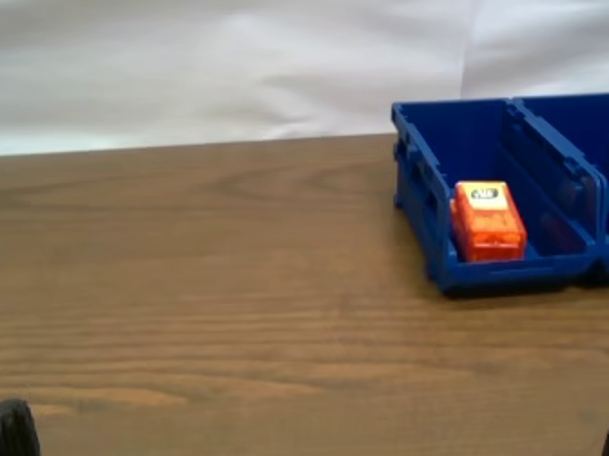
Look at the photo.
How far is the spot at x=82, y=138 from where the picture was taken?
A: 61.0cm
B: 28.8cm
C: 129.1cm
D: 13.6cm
A
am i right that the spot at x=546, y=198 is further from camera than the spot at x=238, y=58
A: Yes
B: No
B
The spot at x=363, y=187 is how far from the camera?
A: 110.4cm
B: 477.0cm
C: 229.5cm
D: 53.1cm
D
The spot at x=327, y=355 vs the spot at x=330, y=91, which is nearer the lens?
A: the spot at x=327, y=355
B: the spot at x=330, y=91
A
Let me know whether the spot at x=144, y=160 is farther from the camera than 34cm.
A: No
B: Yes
B
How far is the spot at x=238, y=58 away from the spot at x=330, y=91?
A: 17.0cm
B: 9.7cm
B
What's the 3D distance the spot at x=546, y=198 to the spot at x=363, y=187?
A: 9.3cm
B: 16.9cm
B
